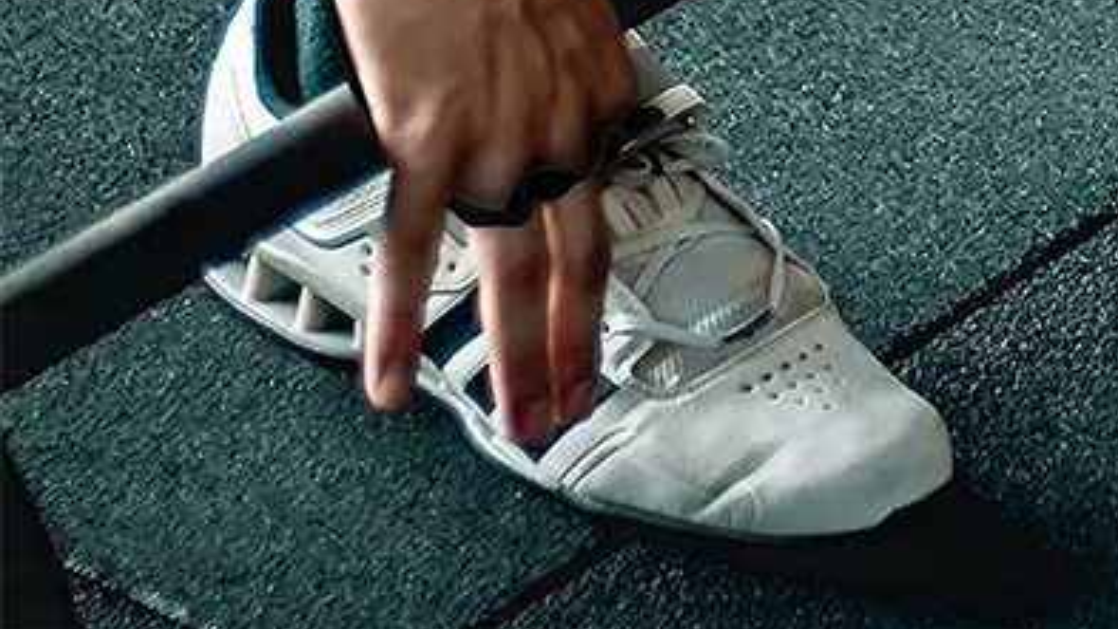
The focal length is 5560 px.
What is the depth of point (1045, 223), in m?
2.09
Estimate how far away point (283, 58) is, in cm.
201.8
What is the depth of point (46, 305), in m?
1.67
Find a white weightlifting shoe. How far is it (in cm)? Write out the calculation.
Location: (669, 331)
Edges: (209, 126), (937, 485)
Size in pixels = √((937 - 209)² + (485 - 126)²) = 812 px
Real size ≈ 28.6 cm
Depth = focal length × real size / size in pixels = 5560 × 28.6 / 812 = 195.8 cm
